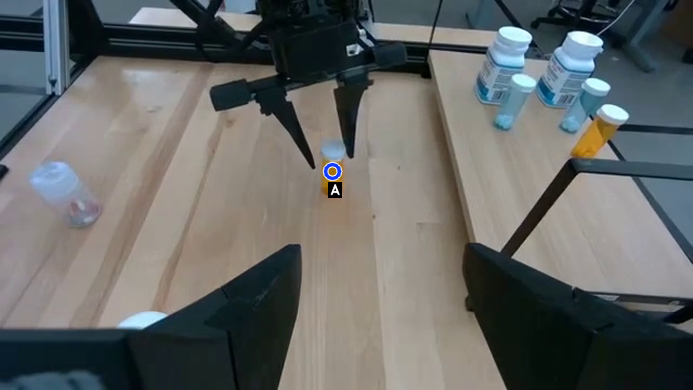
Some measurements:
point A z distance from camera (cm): 37
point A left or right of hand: left
